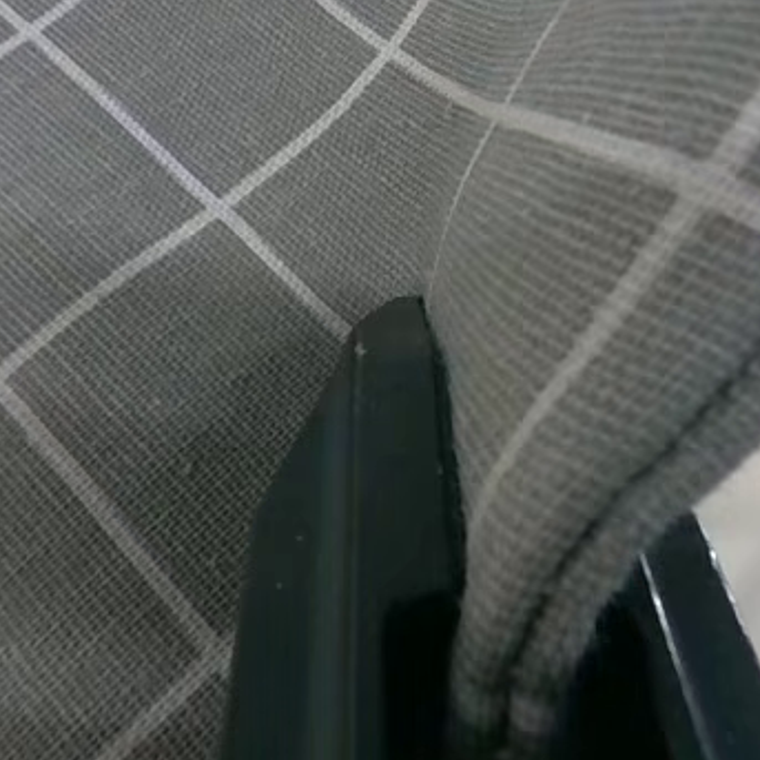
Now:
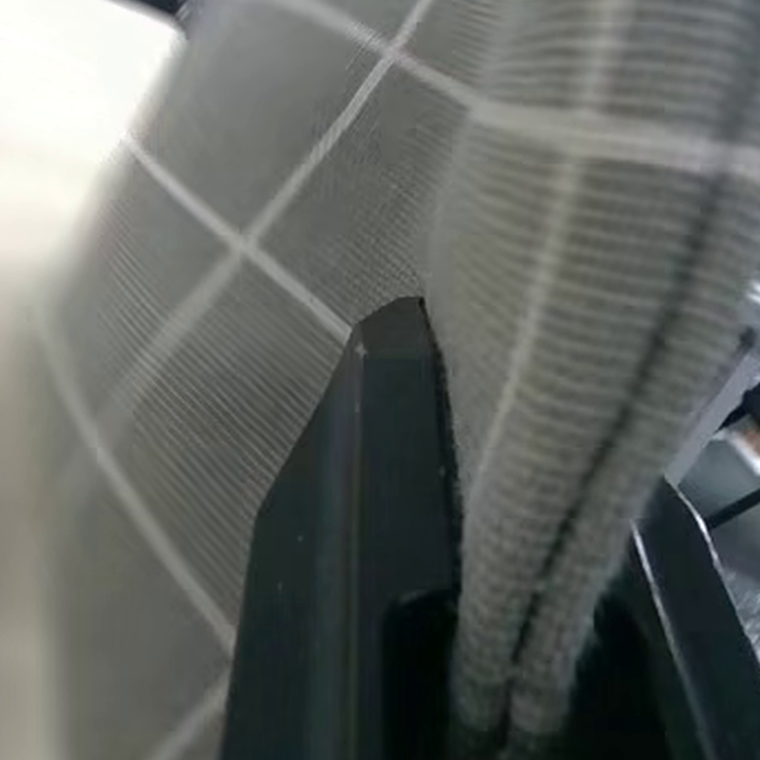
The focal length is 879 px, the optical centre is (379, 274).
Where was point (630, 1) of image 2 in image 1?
moved
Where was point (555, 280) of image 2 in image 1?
moved
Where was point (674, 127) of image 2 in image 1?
moved
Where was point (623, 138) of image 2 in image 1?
moved
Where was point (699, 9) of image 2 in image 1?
moved
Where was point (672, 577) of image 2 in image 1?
on the gripper
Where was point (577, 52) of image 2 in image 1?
moved
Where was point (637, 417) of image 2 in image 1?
on the gripper
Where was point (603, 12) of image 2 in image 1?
moved
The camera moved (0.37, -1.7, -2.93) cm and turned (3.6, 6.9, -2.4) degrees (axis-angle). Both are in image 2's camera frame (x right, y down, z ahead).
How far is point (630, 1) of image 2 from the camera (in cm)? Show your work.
Match in image 1: it moved, so can't triangulate
Depth by eye ≈ 6.1 cm
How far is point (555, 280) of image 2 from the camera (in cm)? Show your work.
Match in image 1: it moved, so can't triangulate
Depth by eye ≈ 5.9 cm
